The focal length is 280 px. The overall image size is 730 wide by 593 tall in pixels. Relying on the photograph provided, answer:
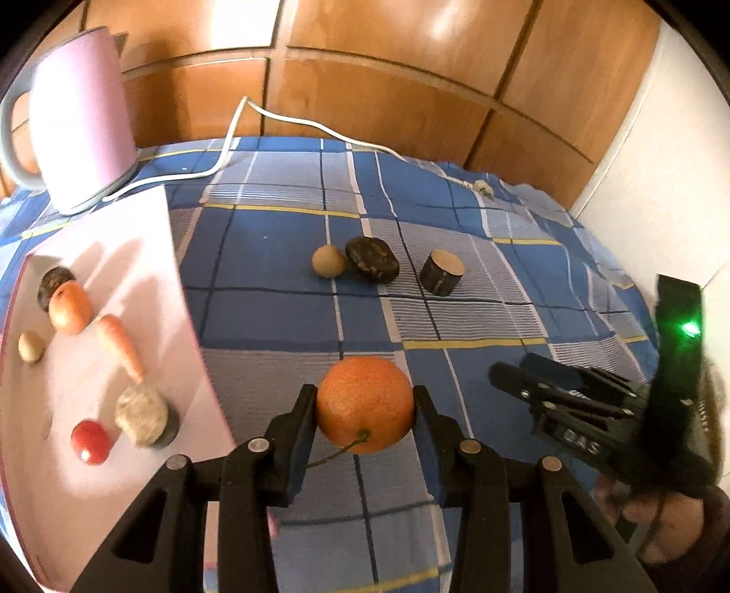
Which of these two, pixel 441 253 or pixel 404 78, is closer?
pixel 441 253

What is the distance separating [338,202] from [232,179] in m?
0.131

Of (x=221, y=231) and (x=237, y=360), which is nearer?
(x=237, y=360)

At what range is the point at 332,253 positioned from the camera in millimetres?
205

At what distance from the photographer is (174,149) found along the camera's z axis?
292 millimetres

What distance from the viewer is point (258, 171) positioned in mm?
290

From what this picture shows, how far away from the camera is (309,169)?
1.036 ft

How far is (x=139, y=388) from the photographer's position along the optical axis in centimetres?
10.4

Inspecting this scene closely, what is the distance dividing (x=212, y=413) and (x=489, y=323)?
0.738 feet

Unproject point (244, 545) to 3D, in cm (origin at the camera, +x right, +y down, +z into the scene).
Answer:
(-2.4, 4.6, 3.9)

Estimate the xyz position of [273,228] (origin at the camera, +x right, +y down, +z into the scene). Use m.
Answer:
(-0.080, -0.081, 0.237)

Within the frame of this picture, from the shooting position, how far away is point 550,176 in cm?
48.5

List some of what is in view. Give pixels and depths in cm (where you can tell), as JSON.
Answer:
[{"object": "pink tray", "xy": [151, 256], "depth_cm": 17.9}, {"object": "pink kettle", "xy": [78, 119]}, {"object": "tan ball", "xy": [327, 260], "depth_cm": 20.4}, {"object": "orange fruit", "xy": [71, 307]}, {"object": "carrot", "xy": [120, 347]}, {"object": "red fruit", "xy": [90, 441]}]

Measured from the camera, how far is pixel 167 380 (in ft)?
0.437

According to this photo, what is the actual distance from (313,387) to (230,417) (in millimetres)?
65

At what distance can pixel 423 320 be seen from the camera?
0.216 meters

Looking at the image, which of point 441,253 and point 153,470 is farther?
point 441,253

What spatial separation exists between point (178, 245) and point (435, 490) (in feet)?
0.811
